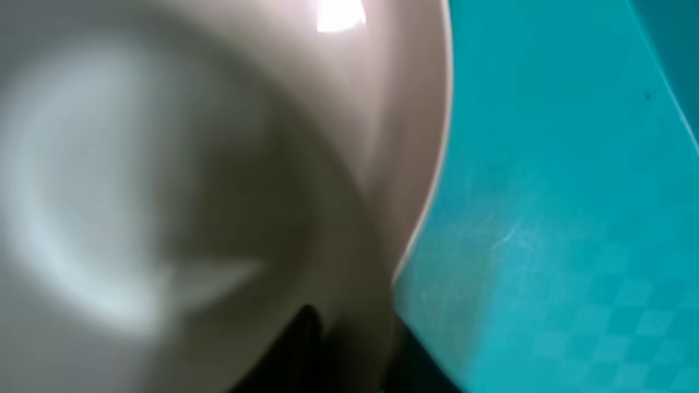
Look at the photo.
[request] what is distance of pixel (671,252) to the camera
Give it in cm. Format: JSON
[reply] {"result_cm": 12.4}
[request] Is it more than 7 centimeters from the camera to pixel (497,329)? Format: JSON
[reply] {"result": true}
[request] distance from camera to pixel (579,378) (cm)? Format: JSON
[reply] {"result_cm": 14.3}
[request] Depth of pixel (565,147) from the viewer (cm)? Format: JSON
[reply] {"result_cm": 11.1}
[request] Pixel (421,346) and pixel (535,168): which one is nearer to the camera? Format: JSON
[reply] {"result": "pixel (421,346)"}
